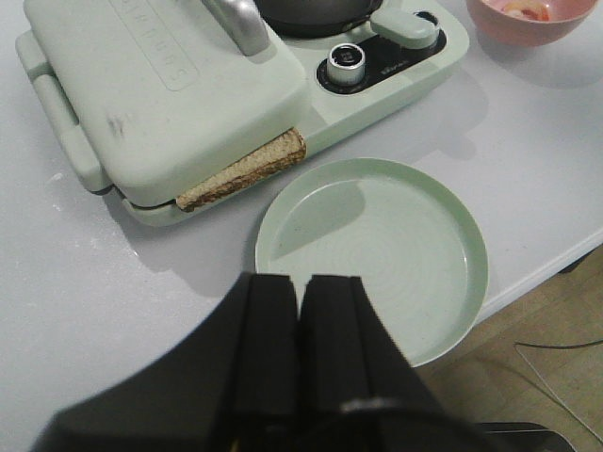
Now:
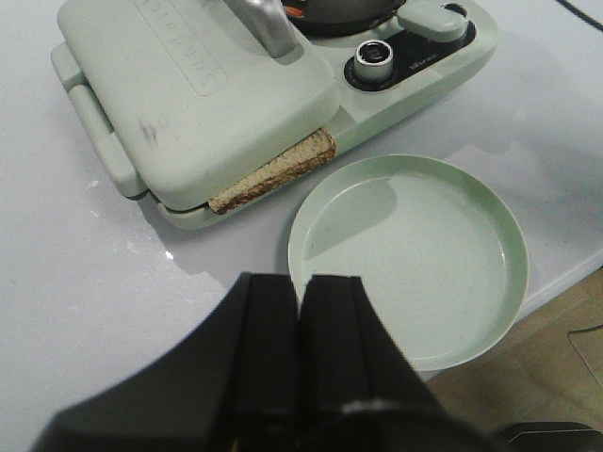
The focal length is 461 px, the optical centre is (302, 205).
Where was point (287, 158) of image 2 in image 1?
[257, 157]
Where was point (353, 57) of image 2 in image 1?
[326, 60]
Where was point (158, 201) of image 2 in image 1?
[123, 197]
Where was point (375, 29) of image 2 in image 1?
[349, 33]
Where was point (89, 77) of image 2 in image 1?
[56, 67]
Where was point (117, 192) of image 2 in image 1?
[81, 186]
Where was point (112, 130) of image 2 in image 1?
[78, 122]
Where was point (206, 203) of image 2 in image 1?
[173, 200]
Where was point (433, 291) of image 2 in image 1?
[398, 293]
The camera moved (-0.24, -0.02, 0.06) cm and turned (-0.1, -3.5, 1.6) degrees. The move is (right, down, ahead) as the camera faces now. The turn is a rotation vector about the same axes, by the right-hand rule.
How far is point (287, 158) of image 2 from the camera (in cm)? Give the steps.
In image 1: (257, 157)
Lens distortion: small
With the camera's turn undone = (257, 157) rotated by (0.1, 3.5, -1.6) degrees = (284, 157)
Parallax in x = 284 - 287 = -3 px, too small to triangulate
Estimated depth ≈ 35.3 cm
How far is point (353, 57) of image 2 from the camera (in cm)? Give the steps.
In image 1: (326, 60)
Lens distortion: small
With the camera's turn undone = (326, 60) rotated by (0.1, 3.5, -1.6) degrees = (350, 57)
Parallax in x = 350 - 353 = -3 px, too small to triangulate
Estimated depth ≈ 41.1 cm
